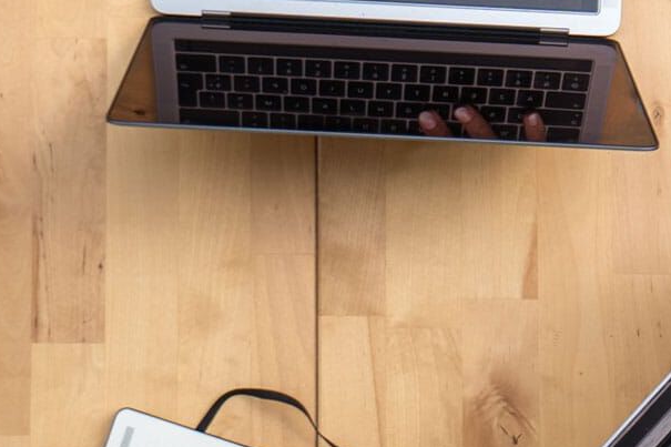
range to the laptop screen at (383,84) (cm) ... 95.8
range to the laptop lid at (494,48) (cm) ... 98.4
the point at (216,48) depth (cm) ... 96.5
measured depth of the point at (23,189) (cm) ... 101.2
range the laptop screen at (383,84) to the laptop lid at (494,48) (cm) ... 7.8
estimated depth of the point at (319,268) (cm) ... 101.7
